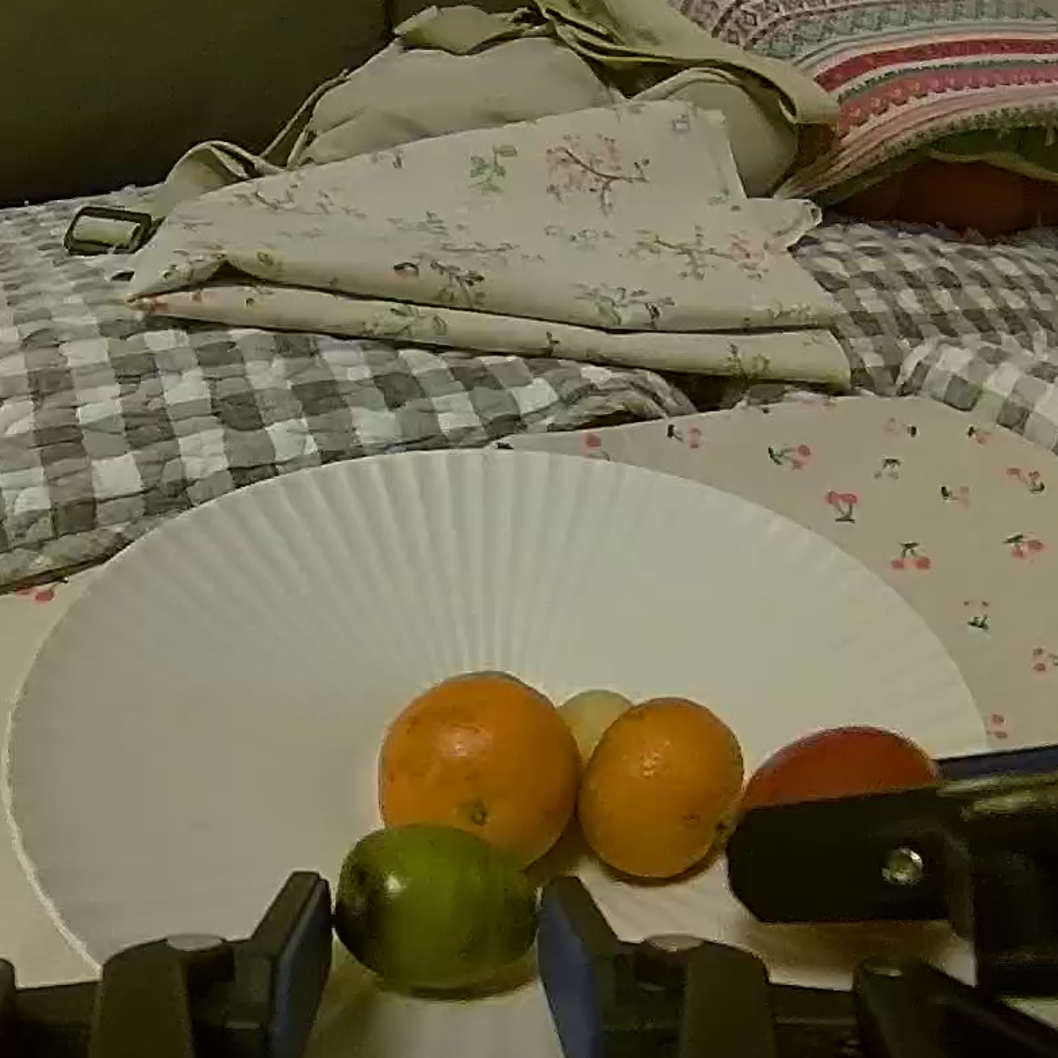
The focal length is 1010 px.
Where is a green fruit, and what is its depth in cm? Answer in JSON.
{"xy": [437, 909], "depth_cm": 14.5}
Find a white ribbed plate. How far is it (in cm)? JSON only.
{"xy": [315, 618], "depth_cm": 26.5}
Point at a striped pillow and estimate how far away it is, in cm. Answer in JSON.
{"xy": [870, 43], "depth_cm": 49.9}
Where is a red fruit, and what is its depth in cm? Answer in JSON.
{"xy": [839, 767], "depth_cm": 16.0}
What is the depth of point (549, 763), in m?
0.20
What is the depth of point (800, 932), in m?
0.18
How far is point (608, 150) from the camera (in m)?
0.49
